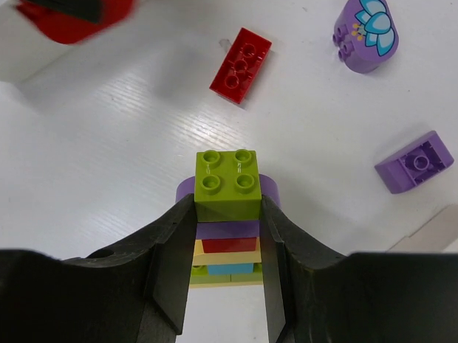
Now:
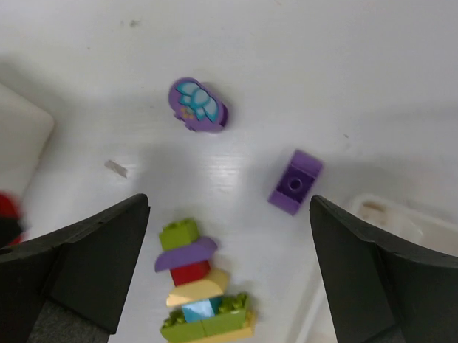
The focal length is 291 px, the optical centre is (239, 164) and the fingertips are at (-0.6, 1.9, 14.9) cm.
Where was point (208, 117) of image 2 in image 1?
[377, 47]
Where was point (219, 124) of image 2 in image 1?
[381, 61]
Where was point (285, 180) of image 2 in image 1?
[414, 153]
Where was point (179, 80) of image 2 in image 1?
out of view
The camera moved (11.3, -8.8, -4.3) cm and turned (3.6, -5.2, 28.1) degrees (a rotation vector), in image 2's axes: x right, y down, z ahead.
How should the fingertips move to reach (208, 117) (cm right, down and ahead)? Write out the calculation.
Match in image 1: (377, 47)
Lens distortion: small
Corrected for the turn = (377, 47) rotated by (-3.6, 5.2, -28.1) degrees = (336, 6)
Disparity in x = 336 - 208 = 128 px
Pixels from centre = 336 - 239 = 97 px
Depth = (focal length * move right - pixels from centre * move ahead) / disparity = (291 * 11.3 - 97 * (-4.3)) / 128 = (3288.3 - (-417.1)) / 128 = 3705.4 / 128 = 28.9 cm
Right of the camera = (x - centre x) * depth / focal length = (208 - 239) * 28.9 / 291 = -3.1 cm
Down from the camera = (y - centre y) * depth / focal length = (117 - 164) * 28.9 / 291 = -4.7 cm
Offset = (right, down, depth) - fingertips = (-3.1, -4.7, 28.9) - (-0.6, 1.9, 14.9) = (-2.5, -6.6, 14.0) cm
Between the fingers? no
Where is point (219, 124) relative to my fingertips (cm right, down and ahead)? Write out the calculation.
Match in image 1: (381, 61)
Lens distortion: small
Corrected for the turn = (381, 61) rotated by (-3.6, 5.2, -28.1) degrees = (347, 16)
Disparity in x = 347 - 219 = 128 px
Pixels from centre = 347 - 239 = 108 px
Depth = (focal length * move right - pixels from centre * move ahead) / disparity = (291 * 11.3 - 108 * (-4.3)) / 128 = (3288.3 - (-464.4)) / 128 = 3752.7 / 128 = 29.3 cm
Right of the camera = (x - centre x) * depth / focal length = (219 - 239) * 29.3 / 291 = -2.0 cm
Down from the camera = (y - centre y) * depth / focal length = (124 - 164) * 29.3 / 291 = -4.0 cm
Offset = (right, down, depth) - fingertips = (-2.0, -4.0, 29.3) - (-0.6, 1.9, 14.9) = (-1.4, -5.9, 14.4) cm
Between the fingers? no
